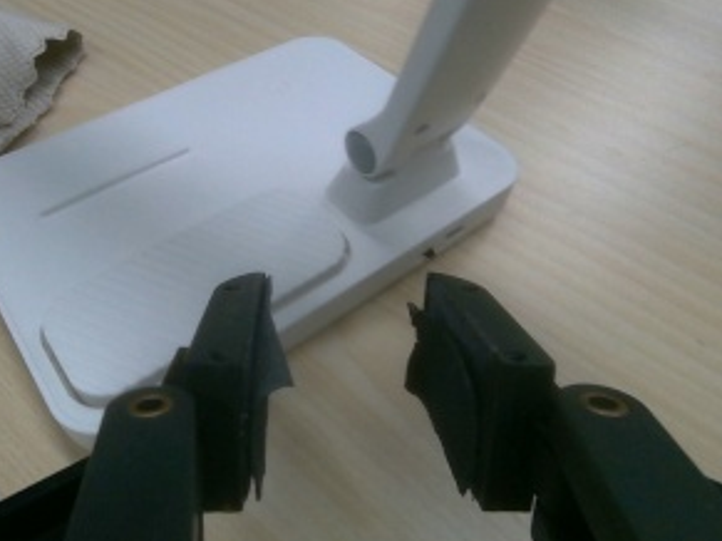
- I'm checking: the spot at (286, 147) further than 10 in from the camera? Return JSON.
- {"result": false}
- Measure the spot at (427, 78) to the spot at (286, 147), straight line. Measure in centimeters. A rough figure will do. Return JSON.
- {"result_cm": 8}
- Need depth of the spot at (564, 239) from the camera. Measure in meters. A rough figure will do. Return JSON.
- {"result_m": 0.21}
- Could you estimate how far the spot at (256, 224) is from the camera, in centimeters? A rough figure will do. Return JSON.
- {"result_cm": 17}
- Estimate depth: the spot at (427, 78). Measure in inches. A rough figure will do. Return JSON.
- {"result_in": 5}
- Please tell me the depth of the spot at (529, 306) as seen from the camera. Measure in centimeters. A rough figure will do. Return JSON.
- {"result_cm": 19}
